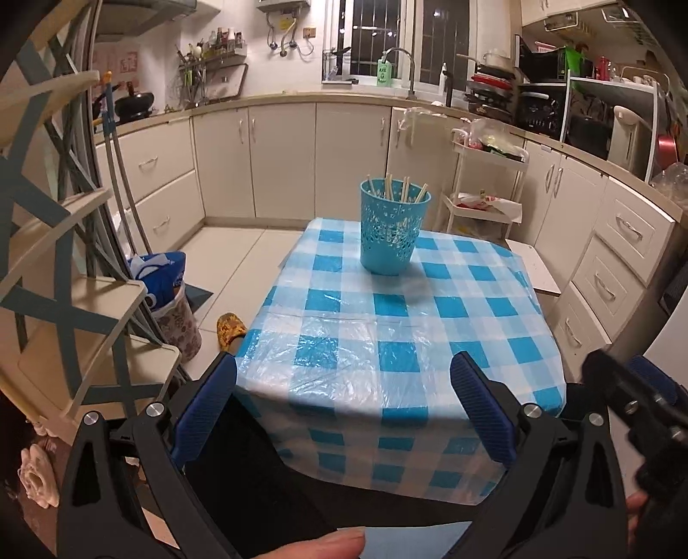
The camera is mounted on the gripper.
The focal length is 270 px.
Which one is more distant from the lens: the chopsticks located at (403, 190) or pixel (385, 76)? pixel (385, 76)
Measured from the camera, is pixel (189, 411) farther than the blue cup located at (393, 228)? no
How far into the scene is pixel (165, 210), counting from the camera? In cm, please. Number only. 112.7
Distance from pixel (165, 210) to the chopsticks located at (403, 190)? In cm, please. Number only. 123.6
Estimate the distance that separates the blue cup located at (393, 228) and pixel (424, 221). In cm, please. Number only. 103.8
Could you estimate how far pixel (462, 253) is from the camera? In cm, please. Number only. 59.3
